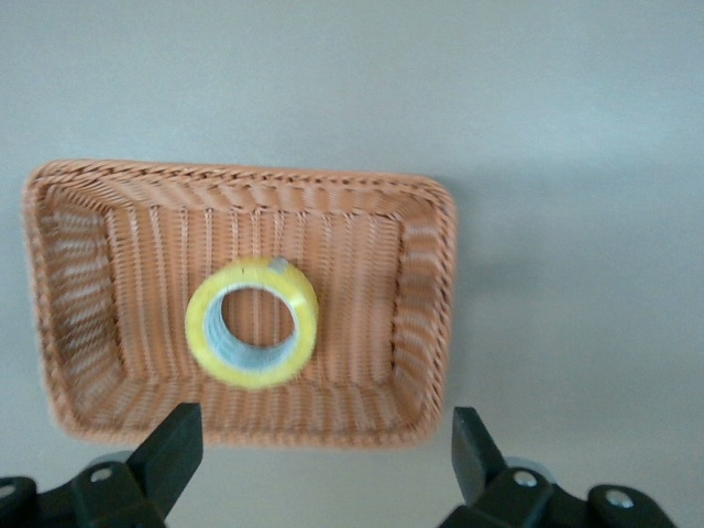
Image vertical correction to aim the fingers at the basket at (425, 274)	up
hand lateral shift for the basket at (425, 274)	3 inches right
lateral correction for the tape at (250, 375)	left
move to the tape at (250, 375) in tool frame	3 inches left / 2 inches down / 8 inches forward
